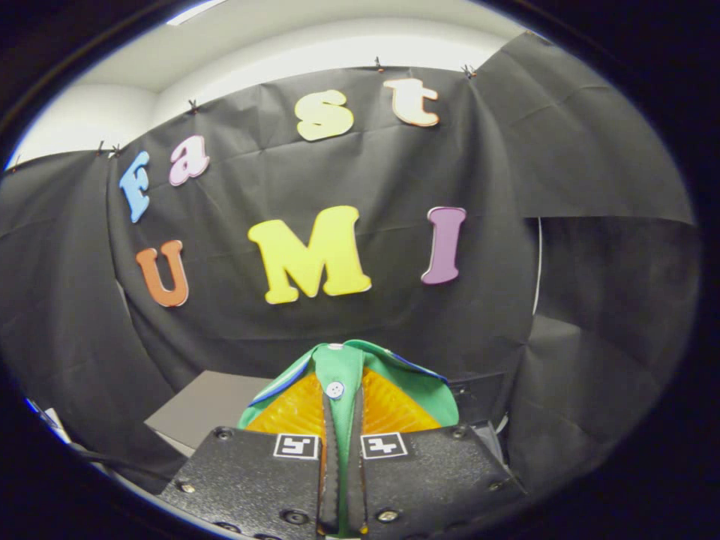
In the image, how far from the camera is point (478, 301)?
2.653 ft

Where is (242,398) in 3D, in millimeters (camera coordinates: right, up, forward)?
(-270, -346, 437)

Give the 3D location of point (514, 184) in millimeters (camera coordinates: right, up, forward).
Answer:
(524, 329, 635)

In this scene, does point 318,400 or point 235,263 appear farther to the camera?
point 235,263

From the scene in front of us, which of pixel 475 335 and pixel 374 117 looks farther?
pixel 475 335

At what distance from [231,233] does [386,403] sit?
79.2cm

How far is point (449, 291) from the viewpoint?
2.643 ft

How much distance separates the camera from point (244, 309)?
0.79 metres

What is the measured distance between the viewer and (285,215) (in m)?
0.70

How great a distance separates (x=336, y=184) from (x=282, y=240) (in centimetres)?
25.6

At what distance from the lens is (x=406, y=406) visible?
0.09 metres

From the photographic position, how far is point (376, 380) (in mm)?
117

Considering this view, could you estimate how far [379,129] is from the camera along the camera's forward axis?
25.40 inches

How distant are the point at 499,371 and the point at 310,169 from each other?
3.674ft

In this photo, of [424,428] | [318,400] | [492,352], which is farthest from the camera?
[492,352]

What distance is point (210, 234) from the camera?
0.72 meters

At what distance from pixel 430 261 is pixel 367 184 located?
13.41 inches
